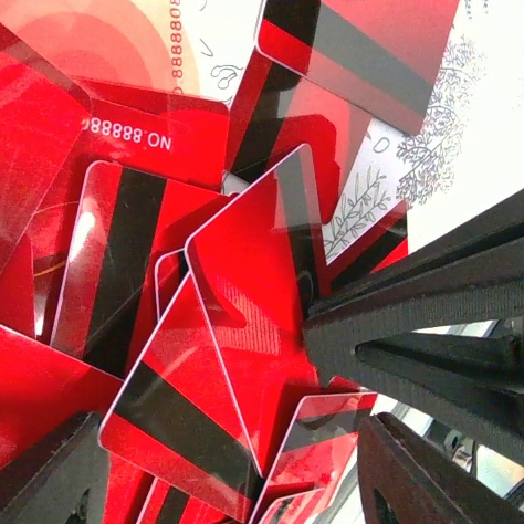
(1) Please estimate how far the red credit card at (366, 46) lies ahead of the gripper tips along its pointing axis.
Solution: 7.8cm
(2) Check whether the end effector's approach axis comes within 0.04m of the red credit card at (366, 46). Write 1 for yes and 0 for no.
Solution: 0
